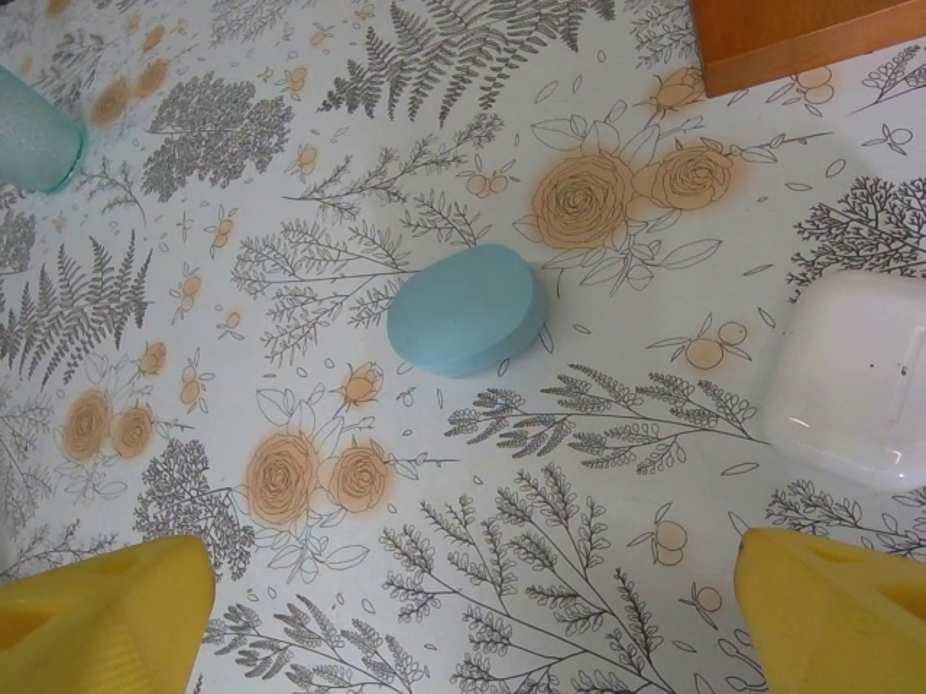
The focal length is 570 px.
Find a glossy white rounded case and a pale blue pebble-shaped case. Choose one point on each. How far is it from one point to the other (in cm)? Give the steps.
Glossy white rounded case: pixel (861, 376), depth ≈ 15.1 cm
Pale blue pebble-shaped case: pixel (466, 310), depth ≈ 20.1 cm
Offset across the image ≈ 10.9 cm
Depth offset = 20.1 − 15.1 = 5.0 cm
Total distance = √(offset across the image² + depth offset²) = √(10.9² + 5.0²) = 12.0 cm
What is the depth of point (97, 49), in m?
0.432
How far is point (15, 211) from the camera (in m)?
0.416
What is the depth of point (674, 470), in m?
0.182
